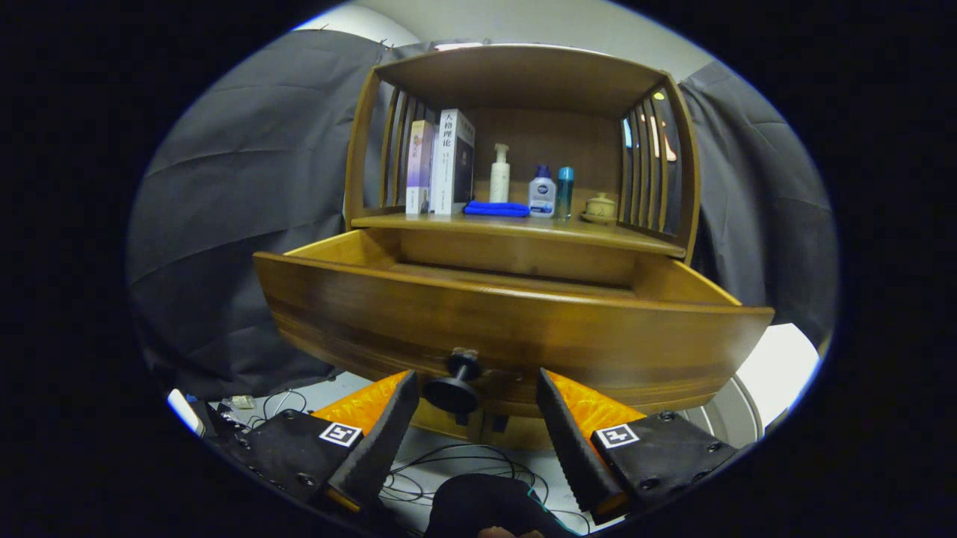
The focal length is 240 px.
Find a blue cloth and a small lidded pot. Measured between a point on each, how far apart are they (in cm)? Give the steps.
Blue cloth: at (496, 209), depth ≈ 46.1 cm
Small lidded pot: at (600, 207), depth ≈ 47.1 cm
Offset across the image ≈ 23.2 cm
Depth offset = 47.1 − 46.1 = 1.0 cm
Straight-line distance = √(offset across the image² + depth offset²) = √(23.2² + 1.0²) = 23.2 cm
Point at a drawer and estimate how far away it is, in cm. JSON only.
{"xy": [508, 329], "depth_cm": 13.3}
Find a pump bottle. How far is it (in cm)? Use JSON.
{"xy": [499, 173], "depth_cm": 48.9}
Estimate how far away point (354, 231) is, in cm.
34.4
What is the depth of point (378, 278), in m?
0.14
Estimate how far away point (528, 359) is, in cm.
13.9
